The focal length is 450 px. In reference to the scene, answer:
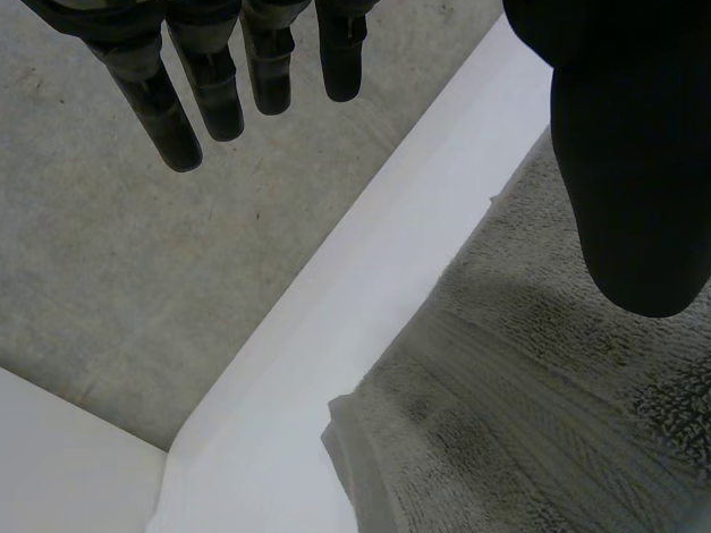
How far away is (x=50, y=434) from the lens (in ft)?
1.720

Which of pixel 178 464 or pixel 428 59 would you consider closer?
pixel 178 464

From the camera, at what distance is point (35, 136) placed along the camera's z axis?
0.545m

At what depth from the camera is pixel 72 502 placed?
46.2 cm

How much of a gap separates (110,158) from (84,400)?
13.16 inches

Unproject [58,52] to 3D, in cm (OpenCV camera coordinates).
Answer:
(-36.1, -26.0, 53.8)

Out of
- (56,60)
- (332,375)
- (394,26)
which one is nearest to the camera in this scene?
(332,375)

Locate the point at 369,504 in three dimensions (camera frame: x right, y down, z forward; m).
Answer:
(0.007, 0.126, 0.233)

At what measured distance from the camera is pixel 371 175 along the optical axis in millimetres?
679

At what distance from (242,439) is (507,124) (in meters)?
0.388

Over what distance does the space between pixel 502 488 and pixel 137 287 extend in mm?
562

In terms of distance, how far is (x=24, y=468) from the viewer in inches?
18.19

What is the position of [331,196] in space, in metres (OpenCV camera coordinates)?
(-0.036, -0.104, 0.667)

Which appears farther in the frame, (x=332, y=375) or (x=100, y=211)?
(x=100, y=211)

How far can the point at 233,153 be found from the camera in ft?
2.019

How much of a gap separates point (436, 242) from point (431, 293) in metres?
0.064

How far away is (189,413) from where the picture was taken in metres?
0.655

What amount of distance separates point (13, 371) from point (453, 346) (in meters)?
0.623

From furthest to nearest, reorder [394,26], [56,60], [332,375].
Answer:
[394,26], [56,60], [332,375]

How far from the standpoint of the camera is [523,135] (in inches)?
14.25

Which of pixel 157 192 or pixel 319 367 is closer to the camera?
pixel 319 367

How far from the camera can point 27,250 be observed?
56.2cm

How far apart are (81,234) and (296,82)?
0.354m
